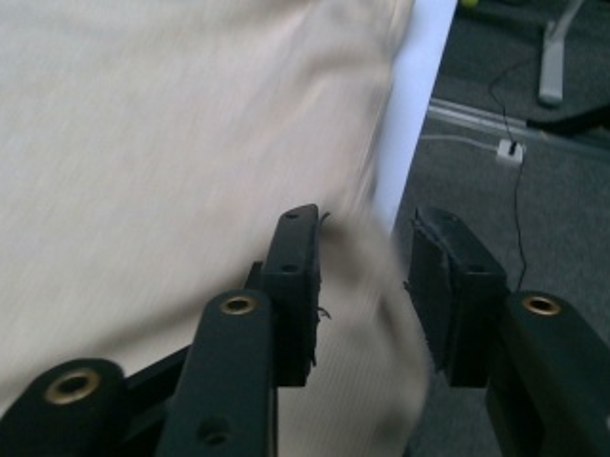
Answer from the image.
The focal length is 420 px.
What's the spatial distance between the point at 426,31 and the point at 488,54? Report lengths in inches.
Approx. 53.7 in

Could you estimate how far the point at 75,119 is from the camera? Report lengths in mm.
Approx. 207 mm

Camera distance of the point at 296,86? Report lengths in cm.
Approx. 20.5 cm

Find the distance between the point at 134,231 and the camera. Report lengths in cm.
Approx. 17.1 cm

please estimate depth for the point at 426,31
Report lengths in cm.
Approx. 24.2 cm

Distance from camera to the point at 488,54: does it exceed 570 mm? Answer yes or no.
Yes

